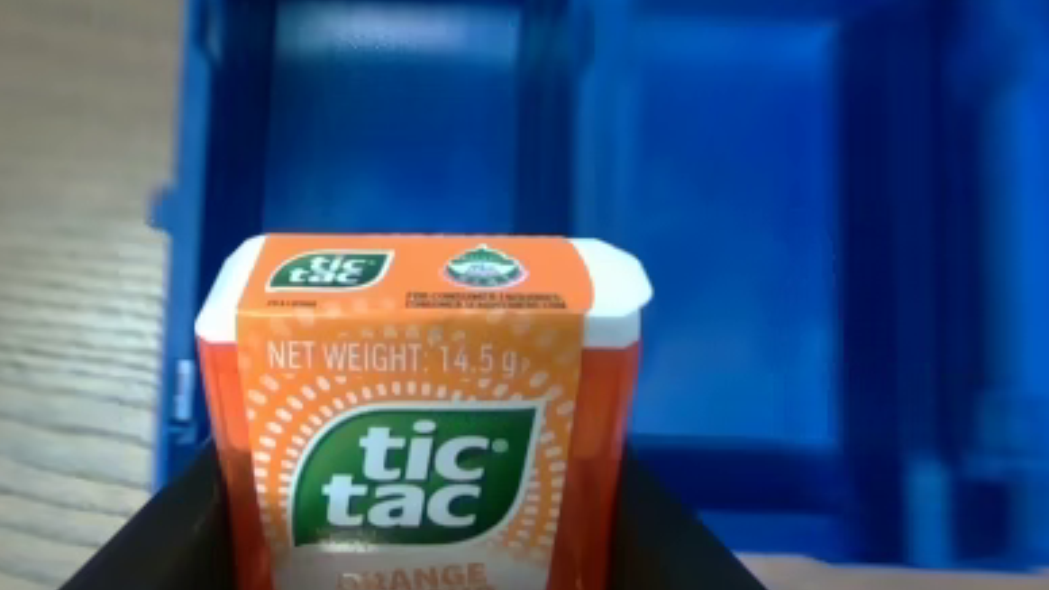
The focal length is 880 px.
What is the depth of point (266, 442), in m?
0.069
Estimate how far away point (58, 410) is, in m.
0.280
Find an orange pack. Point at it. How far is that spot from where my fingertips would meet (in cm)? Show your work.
Where the fingertips would meet: at (405, 495), depth ≈ 9.6 cm
Orange pack: at (417, 358), depth ≈ 6.7 cm
Ahead = object depth − fingertip depth = 6.7 − 9.6 = -2.9 cm
Right of the fingertips ≈ 0.1 cm
Down from the fingertips ≈ -2.1 cm
Total distance = √(ahead² + right² + down²) = √((-2.9)² + 0.1² + (-2.1)²) = 3.6 cm
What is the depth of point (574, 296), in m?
0.068
